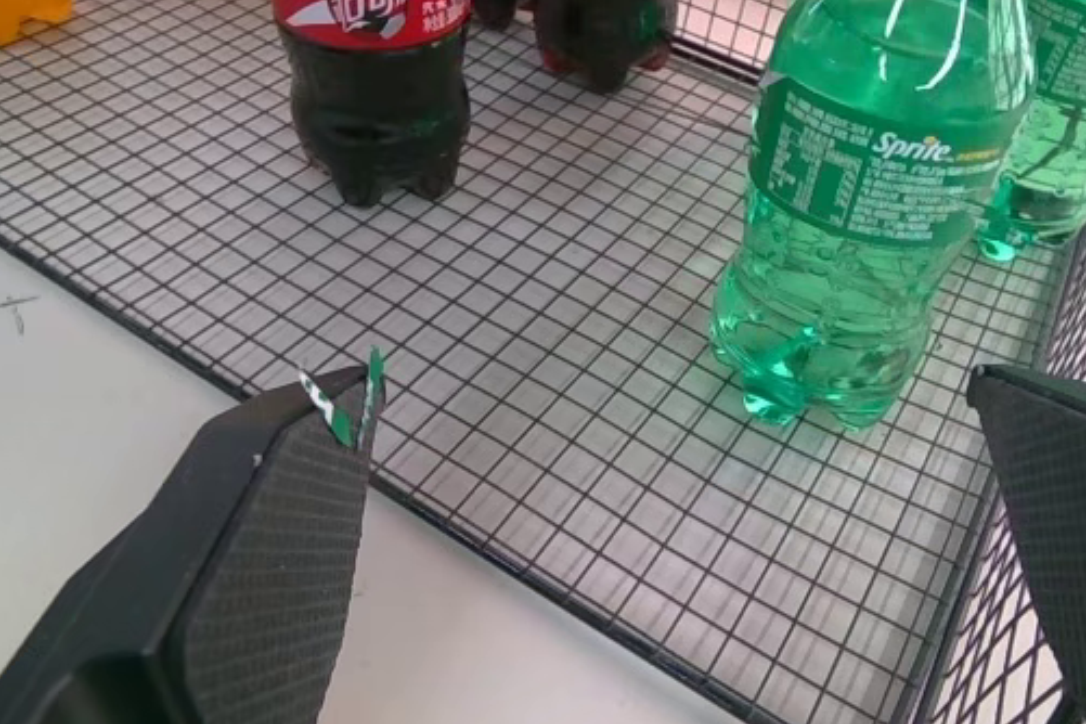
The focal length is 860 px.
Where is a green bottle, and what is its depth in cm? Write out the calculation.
Position in the image: (900, 68)
Endpoints: (767, 72), (1002, 156)
Span in the image = sqrt((1002 - 767)**2 + (156 - 72)**2) = 250 px
Physical span ~ 5.6 cm
Distance from the camera = focal length * physical span / span in the image = 860 * 5.6 / 250 = 19.3 cm
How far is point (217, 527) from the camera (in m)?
0.06
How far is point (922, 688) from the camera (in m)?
0.21
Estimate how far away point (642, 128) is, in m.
0.37
